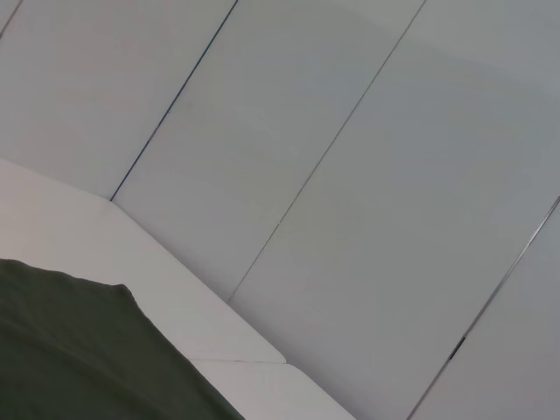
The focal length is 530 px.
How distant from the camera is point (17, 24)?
890mm

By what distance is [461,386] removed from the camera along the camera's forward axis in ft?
2.732

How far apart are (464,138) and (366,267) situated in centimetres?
28.0

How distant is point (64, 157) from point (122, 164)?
14.1cm

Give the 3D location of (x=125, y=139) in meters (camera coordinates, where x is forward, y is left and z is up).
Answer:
(1.167, 0.324, 0.162)

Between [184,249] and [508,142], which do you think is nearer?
[508,142]

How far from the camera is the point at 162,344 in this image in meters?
0.642

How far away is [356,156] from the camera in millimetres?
1006

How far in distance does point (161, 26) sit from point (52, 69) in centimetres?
23.8

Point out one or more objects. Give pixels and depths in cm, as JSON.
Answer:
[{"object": "pale panelled wall", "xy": [350, 175], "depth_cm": 100.3}]

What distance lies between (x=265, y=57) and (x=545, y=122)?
21.97 inches

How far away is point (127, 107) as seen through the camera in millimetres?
1127

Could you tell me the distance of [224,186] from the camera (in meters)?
1.114

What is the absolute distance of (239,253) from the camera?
106.6 cm

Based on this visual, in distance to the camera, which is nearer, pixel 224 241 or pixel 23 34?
pixel 23 34

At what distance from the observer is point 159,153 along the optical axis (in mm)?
1197

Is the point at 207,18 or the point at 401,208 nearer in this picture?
the point at 401,208

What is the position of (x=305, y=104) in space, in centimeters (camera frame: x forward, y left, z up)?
(107.4, -6.3, 22.0)
